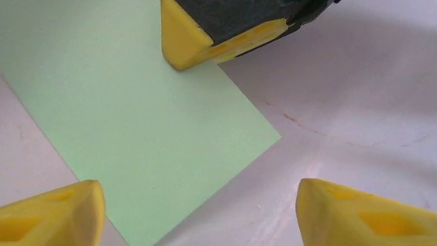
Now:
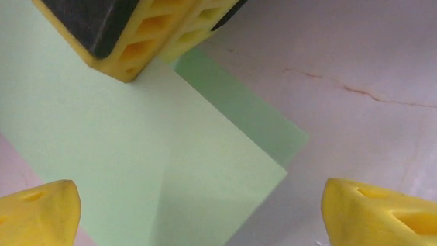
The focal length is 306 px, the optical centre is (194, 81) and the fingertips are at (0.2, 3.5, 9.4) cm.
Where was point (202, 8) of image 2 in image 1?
[252, 41]
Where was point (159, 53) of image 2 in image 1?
[216, 56]
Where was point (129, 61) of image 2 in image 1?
[207, 54]
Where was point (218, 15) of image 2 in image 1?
[248, 48]
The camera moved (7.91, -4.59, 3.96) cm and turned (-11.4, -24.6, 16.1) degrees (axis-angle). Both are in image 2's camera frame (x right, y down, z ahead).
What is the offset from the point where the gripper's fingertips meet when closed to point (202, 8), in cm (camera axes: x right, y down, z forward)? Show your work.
Match in image 1: (252, 41)
Lens distortion: small
Without the rotation = (252, 41) rotated by (11.4, 24.6, -16.1) degrees = (390, -79)
Shift in x = 390 - 202 = 188 px
Pixels from centre = 390 - 194 = 196 px
Depth = (focal length × move right - pixels from centre × move ahead) / shift = (306 × 7.91 - 196 × 3.96) / 188 = (2420.46 - 776.16) / 188 = 1644.3 / 188 = 8.7 cm
Right of the camera = (x - centre x) × depth / focal length = (202 - 194) × 8.7 / 306 = 0.2 cm
Down from the camera = (y - centre y) × depth / focal length = (8 - 81) × 8.7 / 306 = -2.1 cm
Offset = (right, down, depth) - fingertips = (0.2, -2.1, 8.7) - (0.2, 3.5, 9.4) = (0.0, -5.6, -0.7) cm
Would the fingertips close on that exact spot? no
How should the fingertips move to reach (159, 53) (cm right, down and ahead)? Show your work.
Match in image 1: (216, 56)
Lens distortion: small
Without the rotation = (216, 56) rotated by (11.4, 24.6, -16.1) degrees = (345, -42)
Shift in x = 345 - 159 = 186 px
Pixels from centre = 345 - 194 = 151 px
Depth = (focal length × move right - pixels from centre × move ahead) / shift = (306 × 7.91 - 151 × 3.96) / 186 = (2420.46 - 597.96) / 186 = 1822.5 / 186 = 9.8 cm
Right of the camera = (x - centre x) × depth / focal length = (159 - 194) × 9.8 / 306 = -1.1 cm
Down from the camera = (y - centre y) × depth / focal length = (53 - 81) × 9.8 / 306 = -0.9 cm
Offset = (right, down, depth) - fingertips = (-1.1, -0.9, 9.8) - (0.2, 3.5, 9.4) = (-1.3, -4.4, 0.4) cm
Would the fingertips close on that exact spot? no
